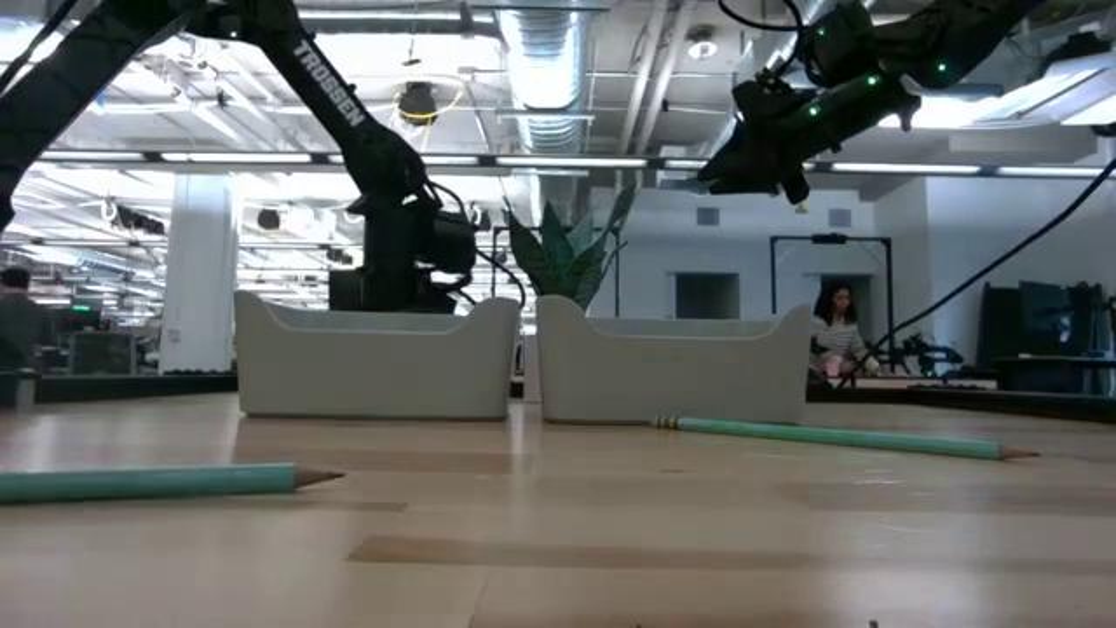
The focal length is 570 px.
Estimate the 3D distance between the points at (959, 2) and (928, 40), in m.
0.038
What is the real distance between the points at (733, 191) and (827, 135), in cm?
12.0
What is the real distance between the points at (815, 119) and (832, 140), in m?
0.030
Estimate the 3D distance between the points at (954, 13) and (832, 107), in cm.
11.9
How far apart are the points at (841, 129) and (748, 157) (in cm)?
9.5
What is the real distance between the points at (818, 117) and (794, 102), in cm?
3.5
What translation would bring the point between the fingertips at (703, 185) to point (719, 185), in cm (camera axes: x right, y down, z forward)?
2.2, -0.2, 1.1
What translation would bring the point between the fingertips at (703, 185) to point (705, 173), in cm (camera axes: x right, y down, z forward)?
-0.5, -0.8, -2.8
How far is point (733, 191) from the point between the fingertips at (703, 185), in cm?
3.6
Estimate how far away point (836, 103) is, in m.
0.582
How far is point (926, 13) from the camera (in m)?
0.524
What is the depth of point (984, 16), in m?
0.493
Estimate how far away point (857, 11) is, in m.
0.598
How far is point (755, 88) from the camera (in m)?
0.565
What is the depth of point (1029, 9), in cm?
49.7
